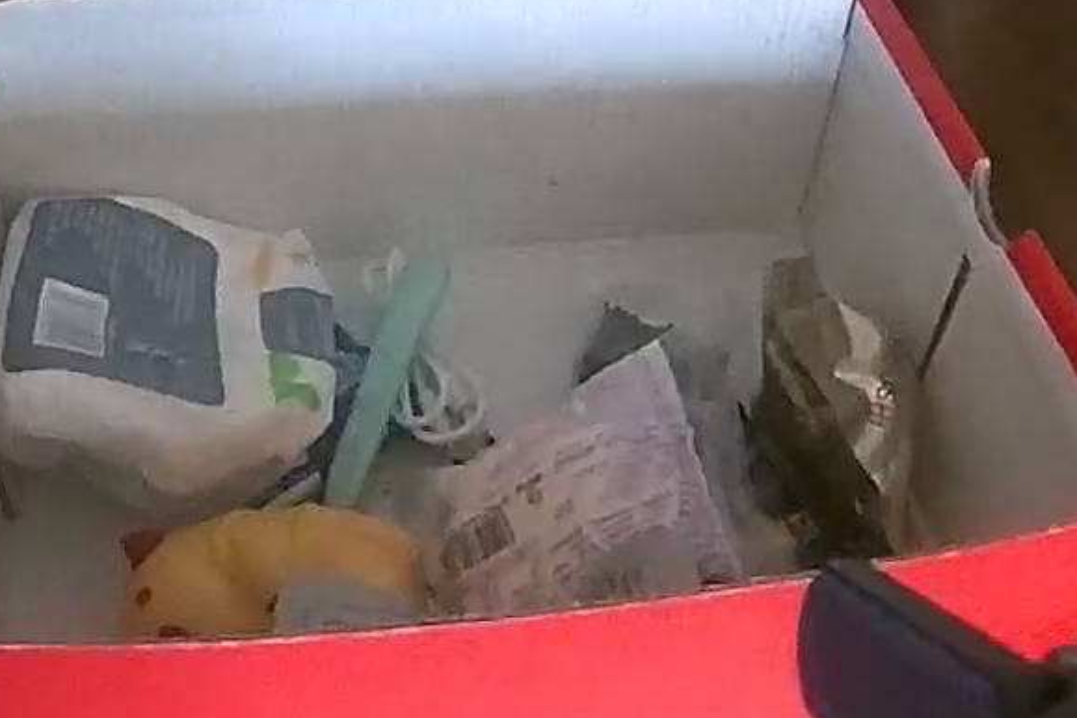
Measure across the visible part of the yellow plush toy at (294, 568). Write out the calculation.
Physical size ~ 6.8 cm
Opposite edges: (135, 583), (419, 557)
Size in pixels = sqrt((419 - 135)**2 + (583 - 557)**2) = 285 px
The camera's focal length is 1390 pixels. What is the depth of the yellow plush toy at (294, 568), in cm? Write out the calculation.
Distance from the camera = focal length * physical size / size in pixels = 1390 * 6.8 / 285 = 33.2 cm
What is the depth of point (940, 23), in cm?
187.9
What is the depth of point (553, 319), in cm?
43.1
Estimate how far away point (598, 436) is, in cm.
32.2
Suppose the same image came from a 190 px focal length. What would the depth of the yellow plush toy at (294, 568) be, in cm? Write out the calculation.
Distance from the camera = focal length * physical size / size in pixels = 190 * 6.8 / 285 = 4.5 cm
